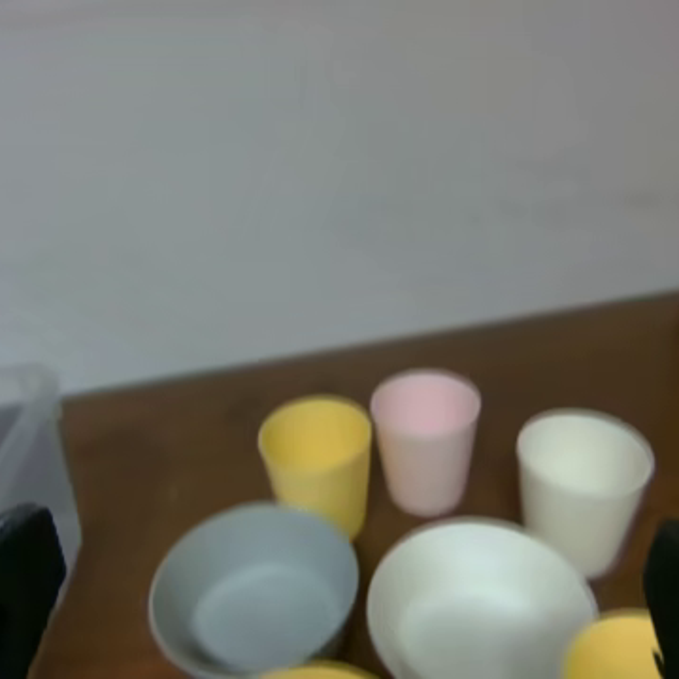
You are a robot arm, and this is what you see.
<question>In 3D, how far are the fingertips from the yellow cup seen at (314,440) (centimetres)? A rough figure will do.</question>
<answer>The yellow cup seen at (314,440) is 35 cm away.</answer>
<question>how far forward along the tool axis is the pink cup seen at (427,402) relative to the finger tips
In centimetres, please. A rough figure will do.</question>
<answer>About 32 cm, forward only.</answer>
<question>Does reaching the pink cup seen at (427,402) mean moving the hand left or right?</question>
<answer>Hmm, right.</answer>
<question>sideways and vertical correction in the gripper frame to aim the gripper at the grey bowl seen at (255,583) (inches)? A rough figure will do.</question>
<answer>In gripper coordinates, pointing the fingers straight at the grey bowl seen at (255,583) calls for a shift of 2 in to the left and 9 in down.</answer>
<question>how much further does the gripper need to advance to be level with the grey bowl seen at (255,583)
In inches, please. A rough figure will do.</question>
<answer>Looks like 9 in.</answer>
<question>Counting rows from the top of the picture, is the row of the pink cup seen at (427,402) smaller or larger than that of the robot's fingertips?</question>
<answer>The row number is smaller for the pink cup seen at (427,402).</answer>
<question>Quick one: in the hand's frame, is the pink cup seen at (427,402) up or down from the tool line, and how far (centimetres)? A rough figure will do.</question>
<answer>For the arm to point straight at the pink cup seen at (427,402), its up/down shift in the tool frame is 16 cm down.</answer>
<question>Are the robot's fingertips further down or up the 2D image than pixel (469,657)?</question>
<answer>In the 2D image, the robot's fingertips appear further up.</answer>
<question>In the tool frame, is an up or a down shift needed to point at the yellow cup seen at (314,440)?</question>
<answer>In the gripper frame, the vertical direction toward the yellow cup seen at (314,440) is down.</answer>
